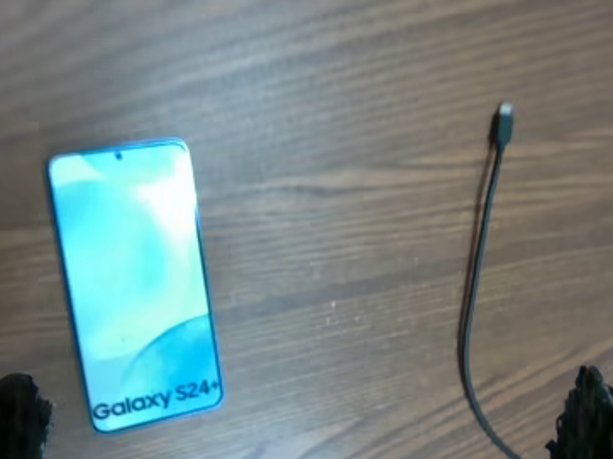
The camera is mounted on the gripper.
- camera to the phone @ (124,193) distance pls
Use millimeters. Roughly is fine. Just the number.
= 302
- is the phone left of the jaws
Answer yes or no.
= yes
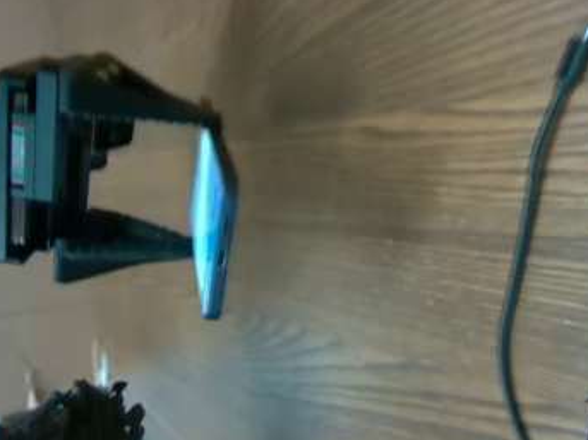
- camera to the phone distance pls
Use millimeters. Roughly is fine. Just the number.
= 250
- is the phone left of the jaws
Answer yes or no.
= yes
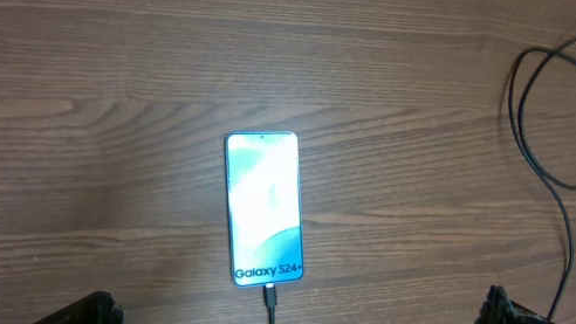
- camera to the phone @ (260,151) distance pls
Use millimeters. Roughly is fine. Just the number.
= 399
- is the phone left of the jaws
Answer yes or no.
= yes
